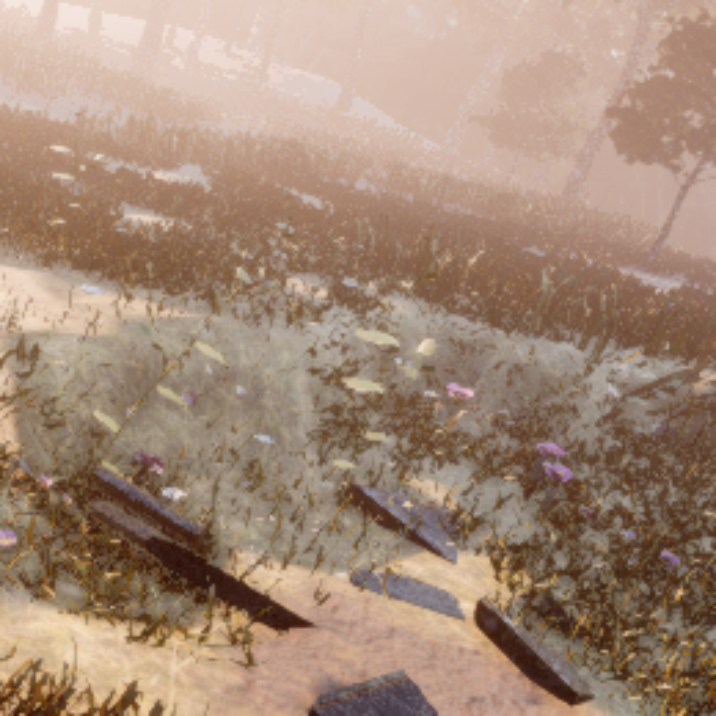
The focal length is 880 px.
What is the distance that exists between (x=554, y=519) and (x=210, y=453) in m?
3.88

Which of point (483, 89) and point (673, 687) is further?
point (483, 89)

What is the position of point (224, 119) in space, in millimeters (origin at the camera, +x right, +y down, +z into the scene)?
(-8758, -14220, 58190)

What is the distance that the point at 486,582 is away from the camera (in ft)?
28.6

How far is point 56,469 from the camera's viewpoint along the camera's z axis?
7.17 metres

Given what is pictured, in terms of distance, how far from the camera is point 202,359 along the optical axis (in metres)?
9.98

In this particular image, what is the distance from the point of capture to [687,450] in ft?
53.8

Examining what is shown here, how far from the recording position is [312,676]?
246 inches

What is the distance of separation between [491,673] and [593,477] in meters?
5.91

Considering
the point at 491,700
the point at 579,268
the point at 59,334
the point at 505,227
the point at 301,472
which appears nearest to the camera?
the point at 491,700

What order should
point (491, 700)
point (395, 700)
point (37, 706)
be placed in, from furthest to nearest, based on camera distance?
point (491, 700), point (395, 700), point (37, 706)

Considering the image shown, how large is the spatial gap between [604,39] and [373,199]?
41.9 m

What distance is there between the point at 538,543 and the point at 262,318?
459cm

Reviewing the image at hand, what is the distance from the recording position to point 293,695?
5939 millimetres

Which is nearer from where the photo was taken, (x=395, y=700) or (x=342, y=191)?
(x=395, y=700)

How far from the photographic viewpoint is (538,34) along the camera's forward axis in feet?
223

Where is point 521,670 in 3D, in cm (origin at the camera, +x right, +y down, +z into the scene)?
(134, 261, 729)

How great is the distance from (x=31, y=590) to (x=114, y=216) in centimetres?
999

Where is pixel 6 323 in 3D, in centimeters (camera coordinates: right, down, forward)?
(-362, -35, 882)

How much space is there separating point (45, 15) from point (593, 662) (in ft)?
164

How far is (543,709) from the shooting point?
6.85m

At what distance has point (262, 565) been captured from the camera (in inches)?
300

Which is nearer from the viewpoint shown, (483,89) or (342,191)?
(342,191)
